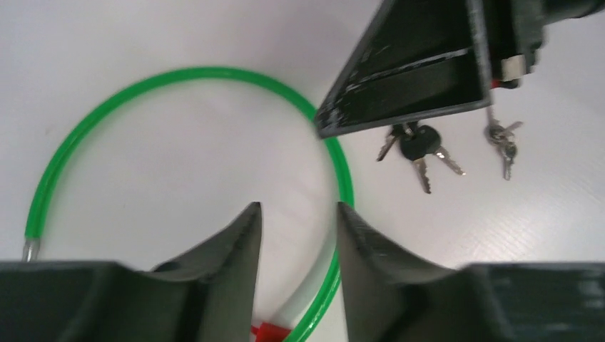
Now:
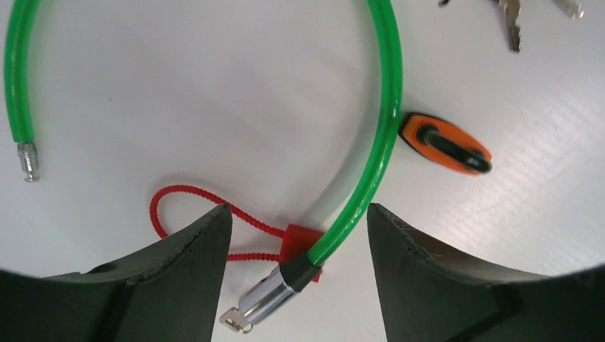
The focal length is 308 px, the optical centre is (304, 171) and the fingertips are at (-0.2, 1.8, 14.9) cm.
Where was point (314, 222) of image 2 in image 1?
[284, 321]
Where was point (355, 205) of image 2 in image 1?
[320, 303]
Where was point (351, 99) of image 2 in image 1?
[318, 218]
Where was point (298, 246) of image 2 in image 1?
[270, 340]
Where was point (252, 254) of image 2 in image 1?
out of view
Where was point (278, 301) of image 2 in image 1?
out of view
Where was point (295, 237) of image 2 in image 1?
[267, 334]
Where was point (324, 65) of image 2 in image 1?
[299, 193]
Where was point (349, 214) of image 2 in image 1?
[315, 311]
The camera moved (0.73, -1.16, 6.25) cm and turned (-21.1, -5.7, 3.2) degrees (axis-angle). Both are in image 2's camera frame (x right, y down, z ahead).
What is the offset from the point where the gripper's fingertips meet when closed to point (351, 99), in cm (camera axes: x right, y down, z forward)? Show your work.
Same point in image 1: (318, 218)
Lens distortion: small
Corrected for the turn = (318, 218) rotated by (21.1, 5.7, -3.2) degrees = (349, 101)
Parallax in x = 349 - 351 = -2 px, too small to triangulate
Estimated depth ≈ 19.9 cm
Right of the camera = (x - centre x) * depth / focal length = (351 - 304) * 19.9 / 308 = 3.0 cm
Down from the camera = (y - centre y) * depth / focal length = (99 - 171) * 19.9 / 308 = -4.7 cm
Offset = (right, down, depth) - fingertips = (3.0, -4.7, 19.9) - (-0.2, 1.8, 14.9) = (3.2, -6.5, 5.0) cm
If I closed now, would that point be between the fingertips? no
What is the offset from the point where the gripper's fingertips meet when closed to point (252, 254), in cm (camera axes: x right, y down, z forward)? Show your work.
Same point in image 1: out of view, so can't triangulate
Estimated depth ≈ 23.4 cm
Right of the camera = (x - centre x) * depth / focal length = (252 - 304) * 23.4 / 308 = -4.0 cm
Down from the camera = (y - centre y) * depth / focal length = (254 - 171) * 23.4 / 308 = 6.3 cm
Offset = (right, down, depth) - fingertips = (-4.0, 6.3, 23.4) - (-0.2, 1.8, 14.9) = (-3.8, 4.5, 8.5) cm
If I closed now, would that point be between the fingertips? no
